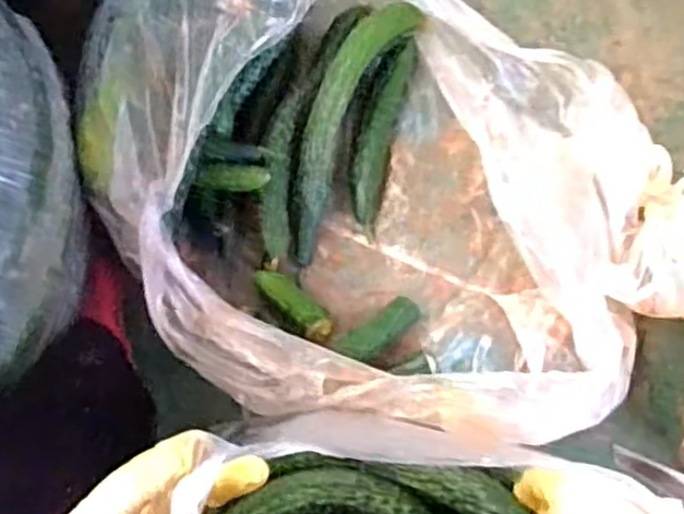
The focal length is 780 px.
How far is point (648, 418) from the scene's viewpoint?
0.80m

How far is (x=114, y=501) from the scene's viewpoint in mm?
353

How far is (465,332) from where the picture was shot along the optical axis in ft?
2.61

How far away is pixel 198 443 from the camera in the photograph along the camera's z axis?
0.45 m

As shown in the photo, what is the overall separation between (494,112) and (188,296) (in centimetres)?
39.0

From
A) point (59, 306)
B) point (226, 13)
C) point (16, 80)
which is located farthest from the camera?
point (226, 13)

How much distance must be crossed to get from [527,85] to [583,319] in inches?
11.86

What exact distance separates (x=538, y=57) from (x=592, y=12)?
6.97 inches

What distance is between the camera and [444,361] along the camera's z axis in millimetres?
774

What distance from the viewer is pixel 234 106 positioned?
79.2 centimetres

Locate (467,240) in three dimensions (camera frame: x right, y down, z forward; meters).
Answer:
(0.130, -0.017, 0.822)

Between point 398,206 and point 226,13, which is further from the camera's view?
point 398,206

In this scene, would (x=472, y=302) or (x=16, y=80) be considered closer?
(x=16, y=80)

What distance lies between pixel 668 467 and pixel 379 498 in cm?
32.3

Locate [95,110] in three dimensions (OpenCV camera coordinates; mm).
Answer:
(-205, -121, 637)

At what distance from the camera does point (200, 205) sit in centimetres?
80.3

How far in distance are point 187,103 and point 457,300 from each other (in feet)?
1.11

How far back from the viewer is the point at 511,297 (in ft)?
2.61

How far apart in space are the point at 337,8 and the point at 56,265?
0.45 m

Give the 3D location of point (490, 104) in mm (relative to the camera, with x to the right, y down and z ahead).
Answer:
(157, -163, 846)

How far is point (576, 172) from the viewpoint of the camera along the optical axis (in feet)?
2.51

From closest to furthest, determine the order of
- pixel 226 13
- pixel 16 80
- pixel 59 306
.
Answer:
pixel 16 80 → pixel 59 306 → pixel 226 13

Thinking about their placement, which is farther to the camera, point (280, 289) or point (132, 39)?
point (280, 289)
